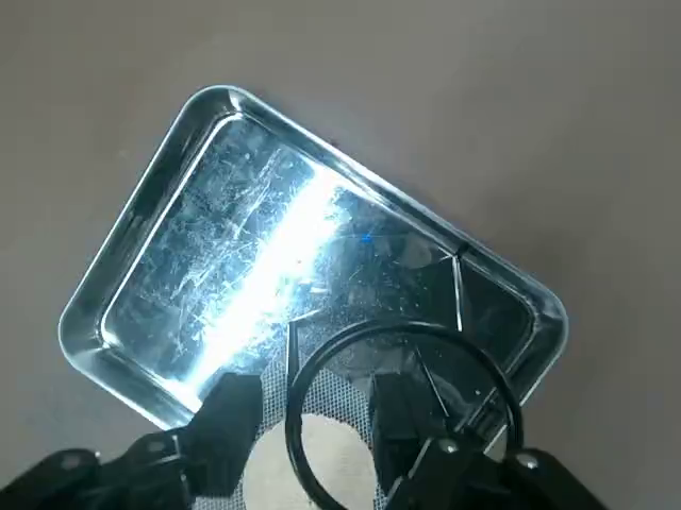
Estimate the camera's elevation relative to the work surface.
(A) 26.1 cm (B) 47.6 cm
(A) 26.1 cm
